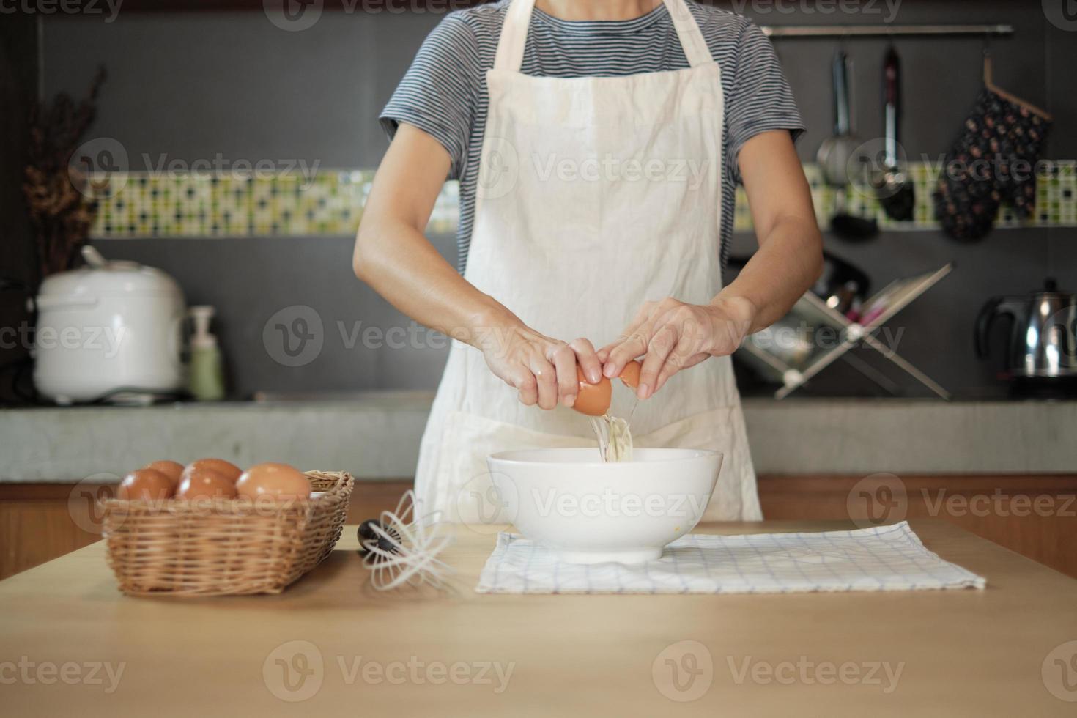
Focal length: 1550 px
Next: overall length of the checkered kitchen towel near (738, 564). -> 0.4 meters.
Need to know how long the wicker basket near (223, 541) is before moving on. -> 0.2 meters.
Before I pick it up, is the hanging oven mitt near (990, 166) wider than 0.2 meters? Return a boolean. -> False
